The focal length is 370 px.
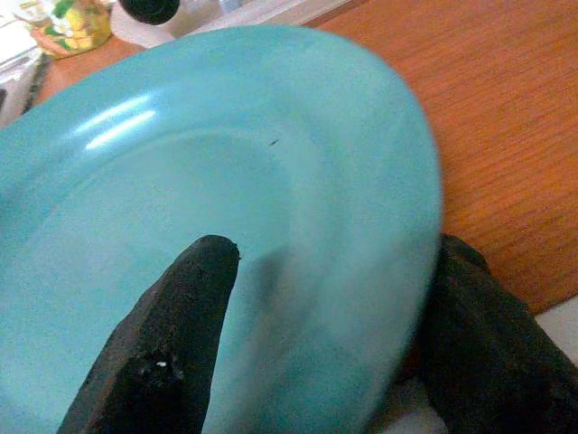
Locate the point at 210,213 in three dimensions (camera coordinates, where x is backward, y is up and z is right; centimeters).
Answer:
(-14.0, 0.0, -3.0)

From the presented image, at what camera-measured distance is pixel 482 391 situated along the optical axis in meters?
0.065

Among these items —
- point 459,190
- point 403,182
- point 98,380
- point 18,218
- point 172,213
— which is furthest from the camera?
point 18,218

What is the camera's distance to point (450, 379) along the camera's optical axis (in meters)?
0.071

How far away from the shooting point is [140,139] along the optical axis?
0.625 feet

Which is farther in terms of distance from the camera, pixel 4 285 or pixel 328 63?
pixel 4 285

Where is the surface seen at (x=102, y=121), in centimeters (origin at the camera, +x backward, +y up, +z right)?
(-19.4, 4.9, -10.0)

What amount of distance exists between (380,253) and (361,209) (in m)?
0.018

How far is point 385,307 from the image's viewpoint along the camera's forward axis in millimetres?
74

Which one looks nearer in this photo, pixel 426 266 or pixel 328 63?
pixel 426 266

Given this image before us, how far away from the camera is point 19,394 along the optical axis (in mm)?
118

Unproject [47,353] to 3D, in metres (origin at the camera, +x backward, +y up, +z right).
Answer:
(-0.125, -0.048, -0.083)

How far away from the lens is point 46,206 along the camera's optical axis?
0.594 feet

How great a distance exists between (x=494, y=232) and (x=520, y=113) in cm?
5.9

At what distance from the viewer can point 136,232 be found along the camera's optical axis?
0.148 m

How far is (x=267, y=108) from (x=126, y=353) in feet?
0.391

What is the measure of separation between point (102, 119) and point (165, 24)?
13.0 cm

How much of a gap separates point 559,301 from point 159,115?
183 millimetres

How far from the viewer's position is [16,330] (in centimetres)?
13.7

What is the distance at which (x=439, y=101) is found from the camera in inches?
6.16

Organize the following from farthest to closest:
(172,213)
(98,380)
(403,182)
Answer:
(172,213) → (403,182) → (98,380)

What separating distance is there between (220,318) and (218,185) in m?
0.075

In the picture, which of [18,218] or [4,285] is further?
[18,218]
